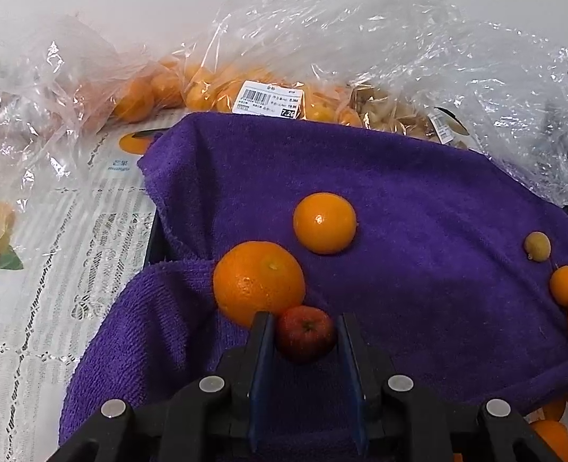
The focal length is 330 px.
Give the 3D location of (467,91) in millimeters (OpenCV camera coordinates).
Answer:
(186, -146, 275)

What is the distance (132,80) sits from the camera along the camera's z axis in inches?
9.67

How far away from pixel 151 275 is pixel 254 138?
5.31 inches

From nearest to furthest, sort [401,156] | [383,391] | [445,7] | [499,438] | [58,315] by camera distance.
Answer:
[499,438] < [383,391] < [58,315] < [401,156] < [445,7]

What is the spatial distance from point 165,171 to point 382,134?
0.166 m

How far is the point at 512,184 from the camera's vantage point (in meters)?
0.248

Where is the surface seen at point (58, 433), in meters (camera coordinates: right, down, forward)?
(-0.097, 0.083, 0.092)

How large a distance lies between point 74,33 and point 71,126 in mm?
81

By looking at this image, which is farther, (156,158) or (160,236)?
(156,158)

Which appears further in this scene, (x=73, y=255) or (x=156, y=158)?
(x=156, y=158)

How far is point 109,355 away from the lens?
93 millimetres

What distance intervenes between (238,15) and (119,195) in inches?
8.28

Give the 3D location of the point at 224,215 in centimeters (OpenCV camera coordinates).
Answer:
(-3.6, -0.9, 19.3)

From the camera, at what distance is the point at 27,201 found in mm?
178

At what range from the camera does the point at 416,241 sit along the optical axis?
206mm

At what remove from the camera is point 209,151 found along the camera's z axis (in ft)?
0.688

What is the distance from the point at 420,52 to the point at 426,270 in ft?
0.791

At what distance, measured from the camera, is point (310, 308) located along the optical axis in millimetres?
121

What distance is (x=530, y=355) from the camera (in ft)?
0.492

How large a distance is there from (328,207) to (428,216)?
103 millimetres

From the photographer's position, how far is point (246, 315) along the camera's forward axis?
0.127 meters

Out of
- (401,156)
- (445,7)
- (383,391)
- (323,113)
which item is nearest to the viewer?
(383,391)

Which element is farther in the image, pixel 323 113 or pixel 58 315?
pixel 323 113
